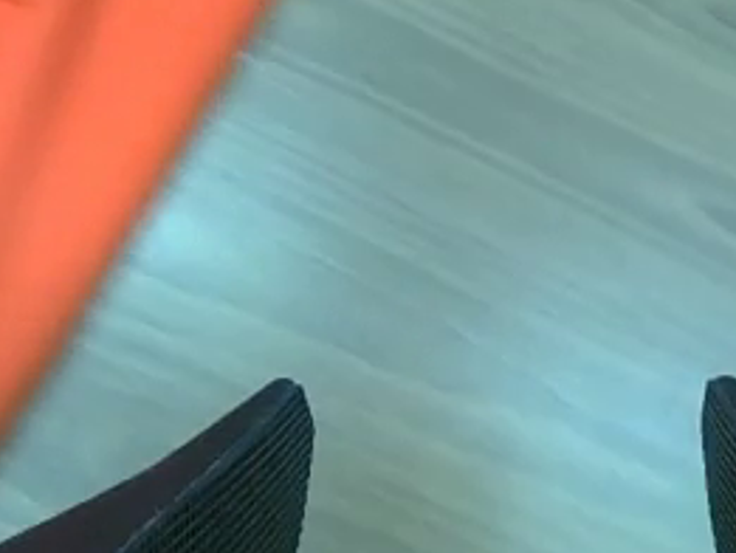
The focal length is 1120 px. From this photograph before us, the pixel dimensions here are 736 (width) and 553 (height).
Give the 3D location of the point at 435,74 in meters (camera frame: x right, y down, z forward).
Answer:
(0.021, -0.060, 0.334)

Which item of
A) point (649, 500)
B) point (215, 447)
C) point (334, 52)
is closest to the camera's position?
point (215, 447)

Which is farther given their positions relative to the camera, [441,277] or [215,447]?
[441,277]

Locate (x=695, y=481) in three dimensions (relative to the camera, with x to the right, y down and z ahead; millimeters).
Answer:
(95, 59, 314)

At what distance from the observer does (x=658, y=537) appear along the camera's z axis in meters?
0.313

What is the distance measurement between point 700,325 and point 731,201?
0.128 ft

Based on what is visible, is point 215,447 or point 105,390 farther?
point 105,390

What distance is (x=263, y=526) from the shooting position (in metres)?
0.130

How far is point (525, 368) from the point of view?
0.321m

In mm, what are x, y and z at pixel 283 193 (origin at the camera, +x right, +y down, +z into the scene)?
(-24, -24, 332)

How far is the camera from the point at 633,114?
330 mm

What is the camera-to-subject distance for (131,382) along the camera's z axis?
0.327 meters

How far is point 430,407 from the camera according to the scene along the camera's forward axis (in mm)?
321

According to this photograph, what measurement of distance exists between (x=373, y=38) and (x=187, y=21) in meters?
0.054

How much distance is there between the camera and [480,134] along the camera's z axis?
331mm

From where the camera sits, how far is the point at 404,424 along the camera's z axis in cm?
32.1

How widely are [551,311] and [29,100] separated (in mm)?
162

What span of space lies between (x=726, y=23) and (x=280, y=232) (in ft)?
0.491

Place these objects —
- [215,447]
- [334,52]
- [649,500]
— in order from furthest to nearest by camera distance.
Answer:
[334,52], [649,500], [215,447]

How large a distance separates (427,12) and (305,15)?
0.036 meters

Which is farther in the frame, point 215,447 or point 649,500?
point 649,500

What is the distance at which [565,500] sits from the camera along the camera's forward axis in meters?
0.316

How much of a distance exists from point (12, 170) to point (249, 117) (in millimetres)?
68
